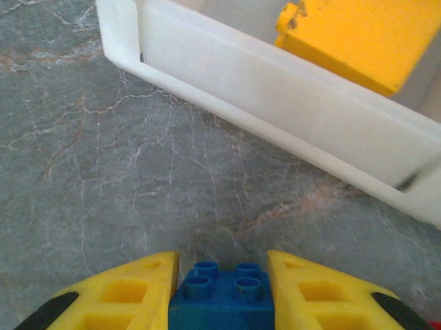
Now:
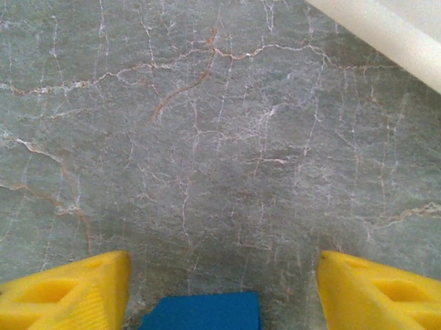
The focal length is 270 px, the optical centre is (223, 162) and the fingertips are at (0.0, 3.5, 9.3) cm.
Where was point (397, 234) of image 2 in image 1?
[257, 236]
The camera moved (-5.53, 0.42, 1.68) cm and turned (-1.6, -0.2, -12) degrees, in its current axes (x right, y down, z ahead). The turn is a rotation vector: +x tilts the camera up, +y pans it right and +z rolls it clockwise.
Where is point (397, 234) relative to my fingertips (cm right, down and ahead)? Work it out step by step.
Same point in image 1: (257, 236)
Lens distortion: small
Corrected for the turn = (257, 236) rotated by (1.6, 0.2, 12) degrees = (242, 234)
Shift in x = 242 − 397 = -155 px
Pixels from centre = 242 − 223 = 19 px
Depth = (focal length × move right − pixels from centre × move ahead) ÷ shift = (270 × (-5.53) − 19 × 1.68) ÷ (-155) = (-1493.1 − 31.92) ÷ (-155) = -1525.02 ÷ (-155) = 9.8 cm
Right of the camera = (x − centre x) × depth ÷ focal length = (397 − 223) × 9.8 ÷ 270 = 6.3 cm
Down from the camera = (y − centre y) × depth ÷ focal length = (234 − 162) × 9.8 ÷ 270 = 2.6 cm
From the fingertips = (right, down, depth) − fingertips = (6.3, 2.6, 9.8) − (0.0, 3.5, 9.3) = (6.3, -0.9, 0.5) cm
Would the fingertips close on that exact spot? no
